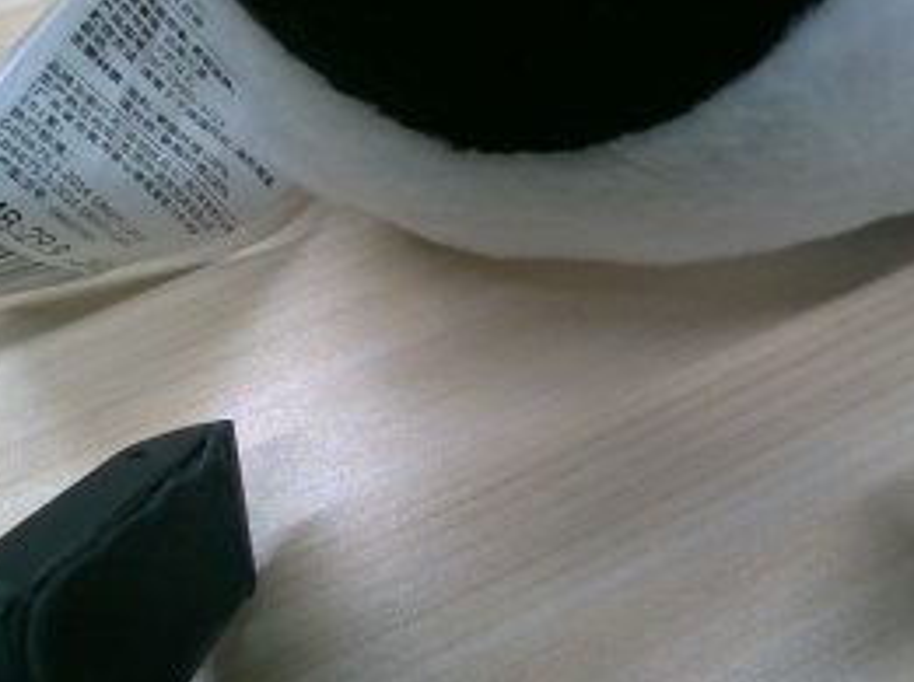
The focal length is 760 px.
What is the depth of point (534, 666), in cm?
9.3
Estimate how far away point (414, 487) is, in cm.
10.3
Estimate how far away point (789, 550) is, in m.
0.099
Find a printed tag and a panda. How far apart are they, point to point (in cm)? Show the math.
Printed tag: pixel (96, 173), depth ≈ 9.3 cm
Panda: pixel (667, 127), depth ≈ 6.0 cm
Difference across the image ≈ 6.5 cm
Depth difference = 9.3 - 6.0 = 3.3 cm
Straight-line distance = √(difference across the image² + depth difference²) = √(6.5² + 3.3²) = 7.3 cm
